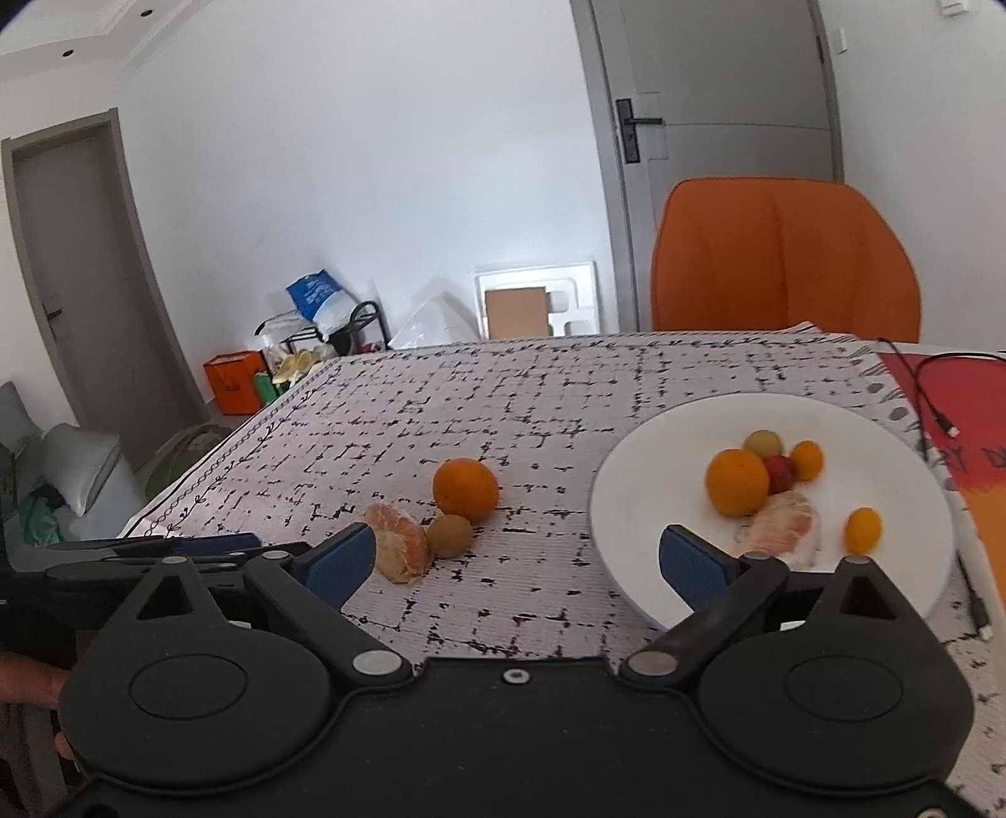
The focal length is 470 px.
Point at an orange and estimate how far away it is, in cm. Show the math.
Position in the image: (466, 489)
Opposite edges: (433, 479), (498, 498)
Span in pixels = √((498 - 433)² + (498 - 479)²) = 68 px
Real span ≈ 4.2 cm
Depth = focal length · real span / span in pixels = 470 · 4.2 / 68 = 29.0 cm
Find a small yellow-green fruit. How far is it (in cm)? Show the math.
Position in the image: (448, 535)
Opposite edges: (426, 536), (473, 536)
Span in pixels = 473 - 426 = 47 px
Real span ≈ 2.8 cm
Depth = focal length · real span / span in pixels = 470 · 2.8 / 47 = 28.0 cm
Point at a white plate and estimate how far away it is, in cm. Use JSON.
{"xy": [651, 484], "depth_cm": 27.0}
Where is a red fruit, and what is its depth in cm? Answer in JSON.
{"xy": [780, 467], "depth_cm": 24.7}
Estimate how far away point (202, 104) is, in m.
1.589
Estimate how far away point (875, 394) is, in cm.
31.8
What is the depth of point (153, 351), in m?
2.104
